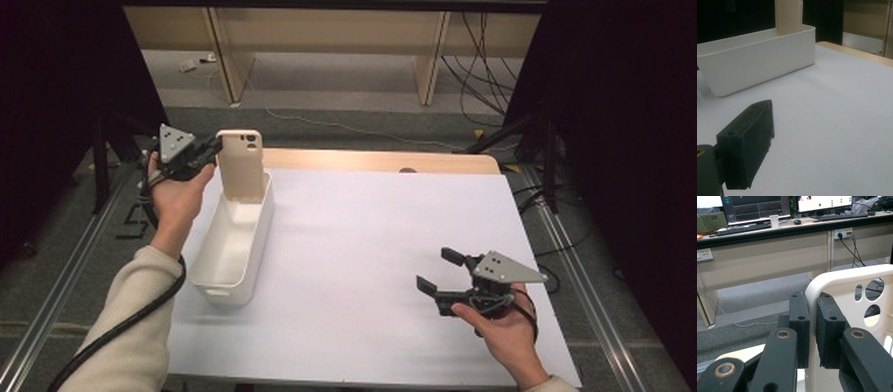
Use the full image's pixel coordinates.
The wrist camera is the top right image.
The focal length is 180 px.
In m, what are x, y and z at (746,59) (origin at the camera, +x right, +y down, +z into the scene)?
(-0.097, -0.079, 0.382)

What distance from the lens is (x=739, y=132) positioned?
0.224 ft

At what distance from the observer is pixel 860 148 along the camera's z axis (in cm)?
23.0

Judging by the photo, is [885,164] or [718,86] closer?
[885,164]

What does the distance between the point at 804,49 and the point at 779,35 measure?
0.306 ft

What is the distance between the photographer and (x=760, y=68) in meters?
0.41

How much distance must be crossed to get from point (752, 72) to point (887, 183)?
32.7cm

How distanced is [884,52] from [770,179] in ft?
5.97

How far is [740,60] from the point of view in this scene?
1.238 feet

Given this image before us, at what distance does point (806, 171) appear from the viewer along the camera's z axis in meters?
0.22

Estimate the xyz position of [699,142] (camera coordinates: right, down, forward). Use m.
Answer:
(-0.143, 0.067, 0.292)

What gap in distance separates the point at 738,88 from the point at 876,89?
29.2cm

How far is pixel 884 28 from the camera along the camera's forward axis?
158.2cm

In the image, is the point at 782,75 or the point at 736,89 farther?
the point at 782,75

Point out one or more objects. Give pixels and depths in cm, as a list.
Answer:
- case [788,16]: 45.4 cm
- bin [756,61]: 39.5 cm

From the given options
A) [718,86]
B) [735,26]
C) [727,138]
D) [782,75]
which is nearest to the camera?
[727,138]

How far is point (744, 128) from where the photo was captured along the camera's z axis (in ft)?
0.23

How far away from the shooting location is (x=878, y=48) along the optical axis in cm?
201.3
